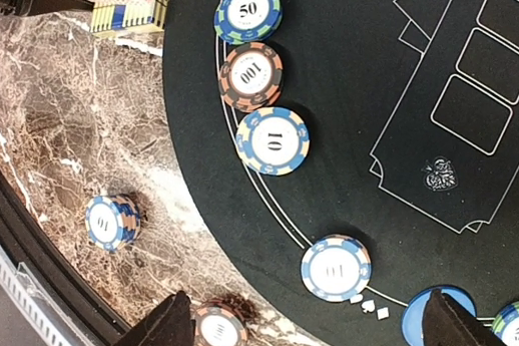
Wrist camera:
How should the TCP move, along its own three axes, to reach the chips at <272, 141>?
left by 0.02 meters, then up by 0.00 meters, then forward by 0.12 meters
